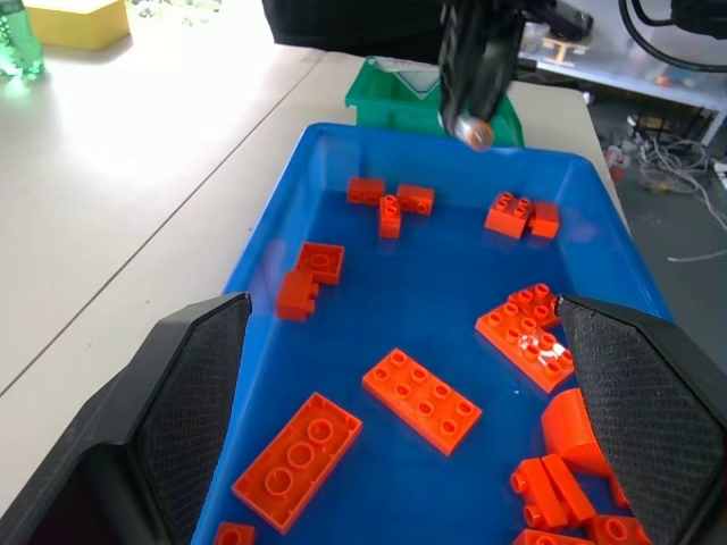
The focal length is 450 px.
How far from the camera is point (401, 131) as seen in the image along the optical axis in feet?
1.197

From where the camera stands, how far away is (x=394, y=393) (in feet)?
0.780

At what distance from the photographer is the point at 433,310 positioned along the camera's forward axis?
0.977ft

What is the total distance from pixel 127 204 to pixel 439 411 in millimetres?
300

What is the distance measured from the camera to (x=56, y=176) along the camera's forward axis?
389mm

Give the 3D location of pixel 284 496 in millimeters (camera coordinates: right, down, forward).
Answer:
(-35, 98, 196)

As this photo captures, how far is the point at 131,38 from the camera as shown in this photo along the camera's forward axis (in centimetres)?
67.0

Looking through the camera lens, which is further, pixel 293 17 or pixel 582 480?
pixel 293 17

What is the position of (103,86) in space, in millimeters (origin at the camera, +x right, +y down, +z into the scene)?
(-314, -230, 535)

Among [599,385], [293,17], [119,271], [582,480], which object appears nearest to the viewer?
[599,385]

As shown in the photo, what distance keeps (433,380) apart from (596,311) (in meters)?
0.167

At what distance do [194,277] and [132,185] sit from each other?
141mm

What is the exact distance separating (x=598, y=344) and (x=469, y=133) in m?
0.243

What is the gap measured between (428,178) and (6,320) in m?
0.317

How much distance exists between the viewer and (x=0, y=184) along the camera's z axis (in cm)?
37.4

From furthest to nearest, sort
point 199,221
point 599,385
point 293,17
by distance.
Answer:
point 293,17, point 199,221, point 599,385

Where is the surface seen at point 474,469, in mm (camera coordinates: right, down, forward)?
(55, 97, 222)

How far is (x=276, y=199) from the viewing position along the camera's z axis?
0.959 feet

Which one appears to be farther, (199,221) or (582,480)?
(199,221)

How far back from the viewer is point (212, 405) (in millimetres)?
79

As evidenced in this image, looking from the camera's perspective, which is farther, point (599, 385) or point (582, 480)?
point (582, 480)

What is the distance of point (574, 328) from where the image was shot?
9.6 cm

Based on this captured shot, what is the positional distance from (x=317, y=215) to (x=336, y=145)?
0.061 metres
